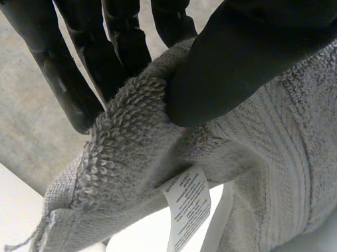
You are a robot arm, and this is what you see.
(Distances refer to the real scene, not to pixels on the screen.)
**Question:** Please compute the straight-line distance between the spot at (23, 73) and the spot at (207, 8).
**Answer:** Best guess: 50.5cm.

**Question:** Checking: how far is the spot at (40, 204) from my camera right now?
**Answer:** I'd say 63.3cm.

**Question:** What distance is the spot at (207, 8) from the camera at?
**Answer:** 70.2cm or so.

**Question:** I want to know how far the spot at (208, 7) is from the camera.
**Answer:** The camera is 70.3cm from the spot at (208, 7).

**Question:** What depth does the camera see the spot at (23, 73) at?
**Answer:** Maybe 64.1cm.

**Question:** From the viewpoint of this shot, is the spot at (34, 159) under 43cm away?
**Answer:** no

